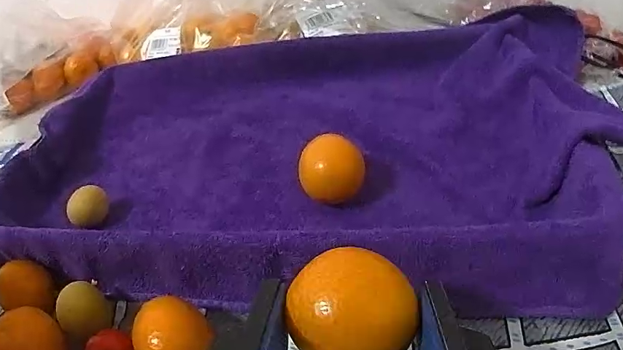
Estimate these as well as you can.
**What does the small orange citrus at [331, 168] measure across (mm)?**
roughly 32 millimeters

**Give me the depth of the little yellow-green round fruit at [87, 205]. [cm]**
roughly 21.3 centimeters

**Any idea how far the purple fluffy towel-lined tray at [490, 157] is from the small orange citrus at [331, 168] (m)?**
roughly 0.087 meters

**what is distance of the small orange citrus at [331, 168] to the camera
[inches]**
roughly 8.1 inches

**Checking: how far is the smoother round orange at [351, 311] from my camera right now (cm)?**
roughly 9.8 centimeters

